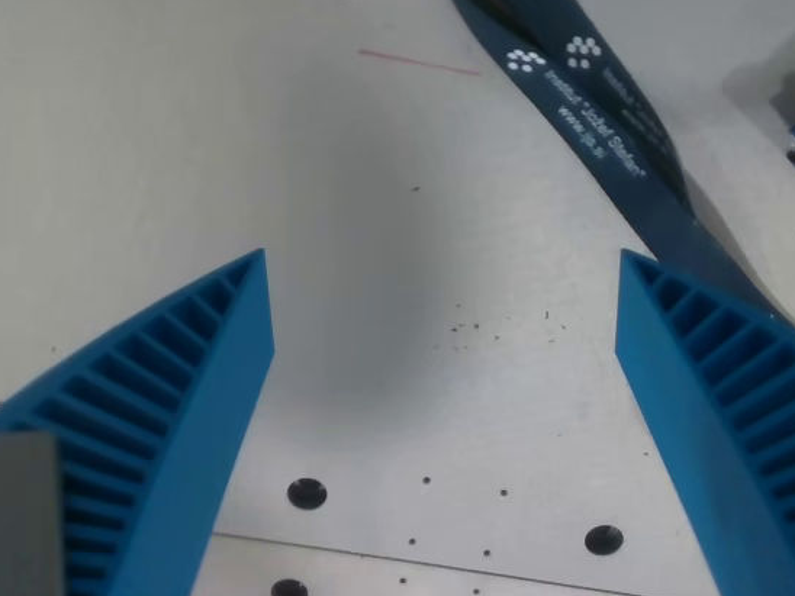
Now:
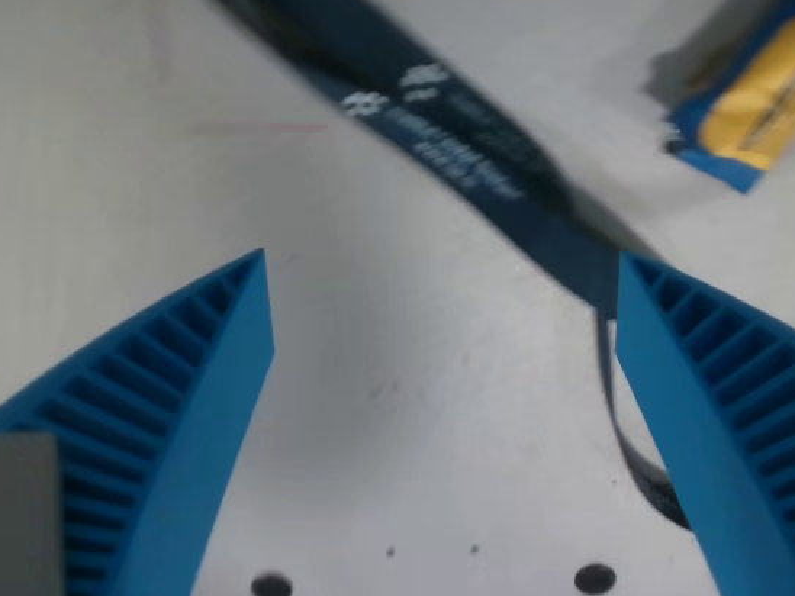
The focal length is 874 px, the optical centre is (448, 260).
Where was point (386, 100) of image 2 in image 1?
[543, 62]
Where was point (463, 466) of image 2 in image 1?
[515, 414]
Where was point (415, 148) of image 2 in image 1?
[558, 112]
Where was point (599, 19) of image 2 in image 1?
[750, 29]
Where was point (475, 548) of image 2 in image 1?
[503, 492]
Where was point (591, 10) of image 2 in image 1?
[745, 20]
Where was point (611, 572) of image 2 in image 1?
[620, 536]
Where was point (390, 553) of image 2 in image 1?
[425, 481]
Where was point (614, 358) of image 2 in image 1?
hidden
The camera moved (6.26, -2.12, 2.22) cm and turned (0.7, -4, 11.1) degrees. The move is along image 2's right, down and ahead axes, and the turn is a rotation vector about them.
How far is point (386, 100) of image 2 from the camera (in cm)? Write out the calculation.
In image 1: (543, 62)
Lens distortion: small
With the camera's turn undone = (543, 62) rotated by (-0.7, 4, -11.1) degrees = (565, 51)
Shift in x = 565 - 386 = 179 px
Pixels from centre = 565 - 448 = 117 px
Depth = (focal length * move right - pixels from centre * move ahead) / shift = (874 * 6.26 - 117 * 2.22) / 179 = (5471.24 - 259.74) / 179 = 5211.5 / 179 = 29.1 cm
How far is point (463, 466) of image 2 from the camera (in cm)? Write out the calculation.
In image 1: (515, 414)
Lens distortion: small
With the camera's turn undone = (515, 414) rotated by (-0.7, 4, -11.1) degrees = (607, 405)
Shift in x = 607 - 463 = 144 px
Pixels from centre = 607 - 448 = 159 px
Depth = (focal length * move right - pixels from centre * move ahead) / shift = (874 * 6.26 - 159 * 2.22) / 144 = (5471.24 - 352.98) / 144 = 5118.26 / 144 = 35.5 cm
